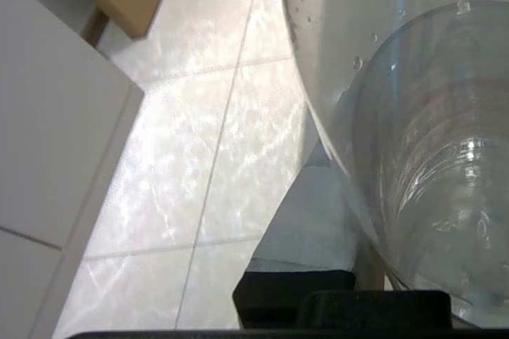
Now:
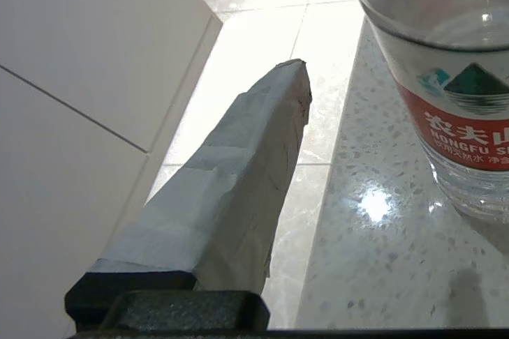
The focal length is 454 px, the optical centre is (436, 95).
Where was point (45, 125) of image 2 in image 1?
out of view
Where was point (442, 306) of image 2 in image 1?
out of view
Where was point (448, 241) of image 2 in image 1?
out of view
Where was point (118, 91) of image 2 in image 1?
[23, 187]
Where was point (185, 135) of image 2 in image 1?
[108, 222]
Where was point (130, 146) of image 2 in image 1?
[41, 247]
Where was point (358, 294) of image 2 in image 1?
out of view
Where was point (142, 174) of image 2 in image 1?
[57, 276]
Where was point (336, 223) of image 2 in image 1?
out of view
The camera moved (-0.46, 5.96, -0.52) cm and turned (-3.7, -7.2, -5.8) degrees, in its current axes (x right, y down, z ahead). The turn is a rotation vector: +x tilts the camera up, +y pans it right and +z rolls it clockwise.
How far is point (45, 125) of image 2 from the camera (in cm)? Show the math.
Same point in image 1: out of view, so can't triangulate
Depth by eye ≈ 99.5 cm
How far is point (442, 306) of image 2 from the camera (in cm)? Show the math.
Same point in image 1: out of view, so can't triangulate
Depth by eye ≈ 17.8 cm
